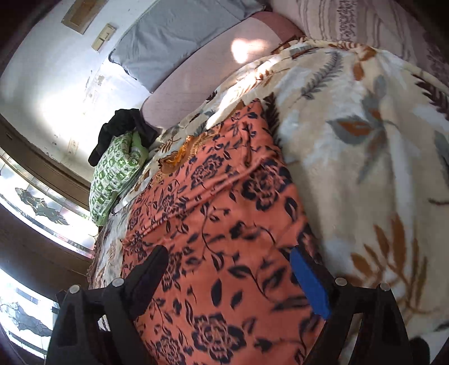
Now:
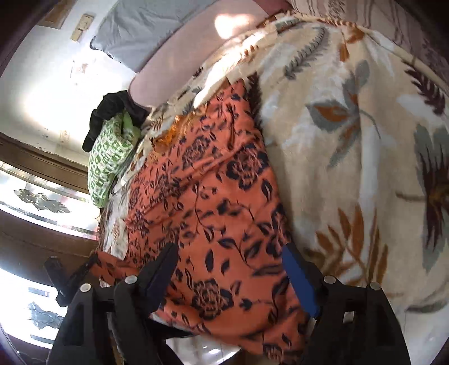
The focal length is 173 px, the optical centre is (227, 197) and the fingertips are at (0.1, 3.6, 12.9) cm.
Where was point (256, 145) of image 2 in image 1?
[277, 161]
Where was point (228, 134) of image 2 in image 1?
[244, 152]
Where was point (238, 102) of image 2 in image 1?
[255, 120]
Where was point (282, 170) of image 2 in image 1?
[307, 186]
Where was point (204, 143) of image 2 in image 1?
[217, 161]
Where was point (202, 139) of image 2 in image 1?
[215, 158]
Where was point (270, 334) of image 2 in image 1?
out of view
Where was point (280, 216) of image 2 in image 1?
[309, 238]
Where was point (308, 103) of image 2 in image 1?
[329, 119]
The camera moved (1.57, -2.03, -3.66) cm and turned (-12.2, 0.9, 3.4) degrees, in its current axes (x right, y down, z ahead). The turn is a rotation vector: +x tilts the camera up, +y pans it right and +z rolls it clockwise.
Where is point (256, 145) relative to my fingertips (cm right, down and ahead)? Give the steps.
Match in image 1: (277, 161)
Lens distortion: small
Corrected for the turn = (277, 161) rotated by (12.2, -0.9, -3.4) degrees = (274, 117)
Disparity in y = 117 - 145 = -28 px
Pixels from centre = 117 - 197 = -80 px
Depth = (focal length · move down - pixels from centre · move ahead) / disparity = (173 · (-2.03) - (-80) · (-3.66)) / (-28) = (-351.19 - 292.8) / (-28) = -643.99 / (-28) = 23.0 cm
Right of the camera ≈ 4.0 cm
Down from the camera ≈ -7.2 cm
Offset = (right, down, depth) - fingertips = (4.0, -7.2, 23.0) - (0.1, 3.6, 12.9) = (3.9, -10.8, 10.1) cm
Would closing now pinch that exact spot? no
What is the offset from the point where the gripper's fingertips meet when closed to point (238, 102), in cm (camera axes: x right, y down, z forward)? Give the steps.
Match in image 1: (255, 120)
Lens distortion: too large to triangulate
Estimated depth ≈ 28.2 cm
Right of the camera ≈ 2.0 cm
Down from the camera ≈ -17.5 cm
Offset = (right, down, depth) - fingertips = (2.0, -17.5, 28.2) - (0.1, 3.6, 12.9) = (1.9, -21.1, 15.3) cm
Would closing now pinch that exact spot? no
